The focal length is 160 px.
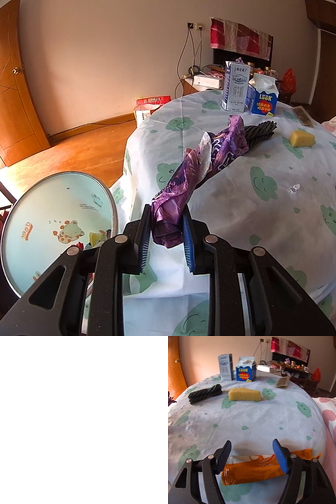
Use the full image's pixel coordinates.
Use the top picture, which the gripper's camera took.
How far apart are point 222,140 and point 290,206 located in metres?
0.137

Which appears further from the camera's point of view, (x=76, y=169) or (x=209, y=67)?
(x=209, y=67)

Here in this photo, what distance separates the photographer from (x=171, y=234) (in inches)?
4.10

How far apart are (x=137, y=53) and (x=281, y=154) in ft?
5.093

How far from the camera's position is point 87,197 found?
265 millimetres

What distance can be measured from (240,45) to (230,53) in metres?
0.184

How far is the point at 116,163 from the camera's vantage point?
3.861 ft

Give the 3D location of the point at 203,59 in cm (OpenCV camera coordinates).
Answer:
(39.0, -118.5, 142.9)

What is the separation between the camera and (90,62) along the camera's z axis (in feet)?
3.735

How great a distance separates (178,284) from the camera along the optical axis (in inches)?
4.58

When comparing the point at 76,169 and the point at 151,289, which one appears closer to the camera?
the point at 151,289

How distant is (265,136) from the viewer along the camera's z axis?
10.27 inches

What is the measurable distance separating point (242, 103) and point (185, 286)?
0.409m

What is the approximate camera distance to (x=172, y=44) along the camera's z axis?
1.248m

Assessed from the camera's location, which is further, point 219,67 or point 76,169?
point 219,67

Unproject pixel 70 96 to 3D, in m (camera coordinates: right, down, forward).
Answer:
(-0.985, -0.726, 1.272)

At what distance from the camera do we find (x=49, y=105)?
4.004ft
